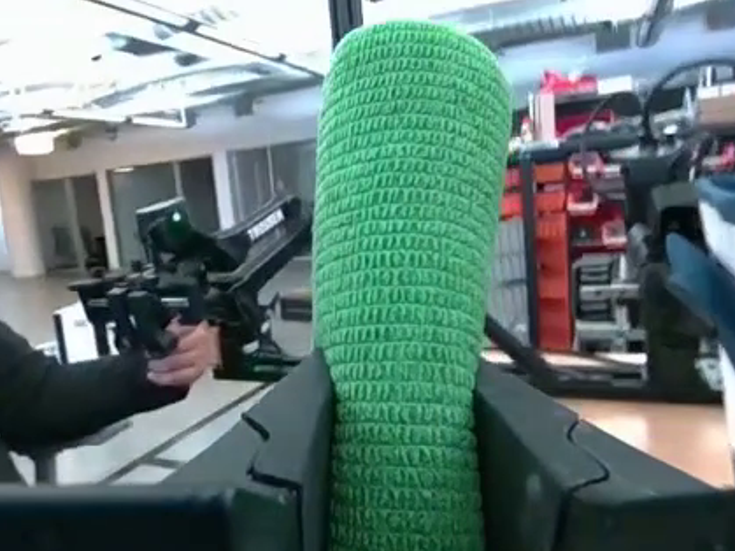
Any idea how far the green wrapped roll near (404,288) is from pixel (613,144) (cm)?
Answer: Roughly 235.8 centimetres.
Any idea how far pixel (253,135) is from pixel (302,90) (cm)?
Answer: Roughly 61.8 centimetres.
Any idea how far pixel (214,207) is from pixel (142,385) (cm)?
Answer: Roughly 466.3 centimetres.
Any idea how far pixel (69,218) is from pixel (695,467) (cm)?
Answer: Roughly 557.7 centimetres.
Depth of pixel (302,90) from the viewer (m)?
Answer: Roughly 5.188 metres from the viewpoint.
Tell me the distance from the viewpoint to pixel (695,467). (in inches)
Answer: Depth: 20.5 inches.
